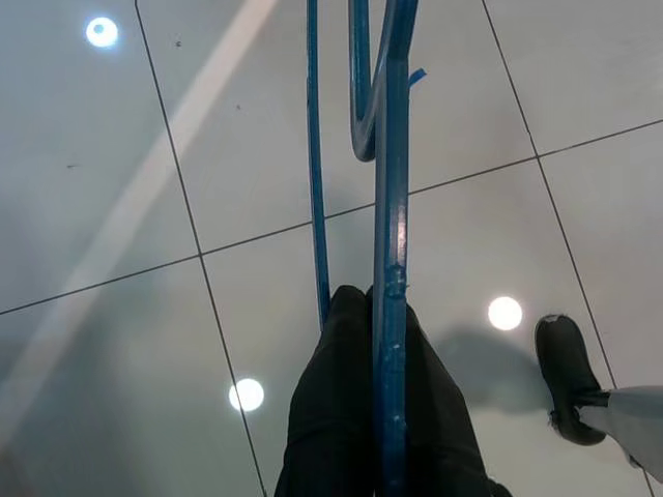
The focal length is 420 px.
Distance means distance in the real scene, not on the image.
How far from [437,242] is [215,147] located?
0.363 metres

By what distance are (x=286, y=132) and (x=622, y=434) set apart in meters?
0.566

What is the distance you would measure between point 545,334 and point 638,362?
0.144 metres

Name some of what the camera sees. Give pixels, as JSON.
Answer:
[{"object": "thin blue hanger", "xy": [391, 187]}]

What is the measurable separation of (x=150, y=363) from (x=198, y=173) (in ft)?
0.960

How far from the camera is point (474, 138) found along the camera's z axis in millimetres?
627

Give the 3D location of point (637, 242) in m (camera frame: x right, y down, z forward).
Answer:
(0.443, -0.010, 0.613)

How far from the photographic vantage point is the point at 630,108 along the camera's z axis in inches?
24.78

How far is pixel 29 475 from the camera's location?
601mm

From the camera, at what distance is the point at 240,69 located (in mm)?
645

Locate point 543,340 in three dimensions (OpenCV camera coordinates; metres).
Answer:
(0.293, 0.129, 0.592)

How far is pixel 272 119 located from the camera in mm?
639

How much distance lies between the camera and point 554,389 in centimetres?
57.8

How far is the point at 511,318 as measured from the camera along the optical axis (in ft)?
2.000

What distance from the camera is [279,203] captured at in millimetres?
629
